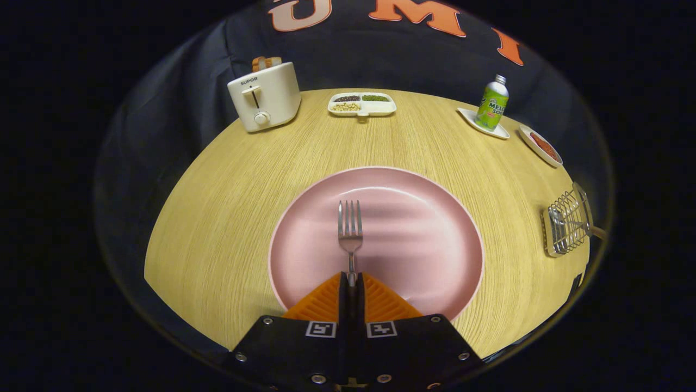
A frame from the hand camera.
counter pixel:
(228, 196)
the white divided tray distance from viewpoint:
35.6cm
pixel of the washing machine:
No washing machine in this image
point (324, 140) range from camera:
30.0cm
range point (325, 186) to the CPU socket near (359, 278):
CPU socket not visible
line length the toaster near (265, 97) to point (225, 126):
59.4cm
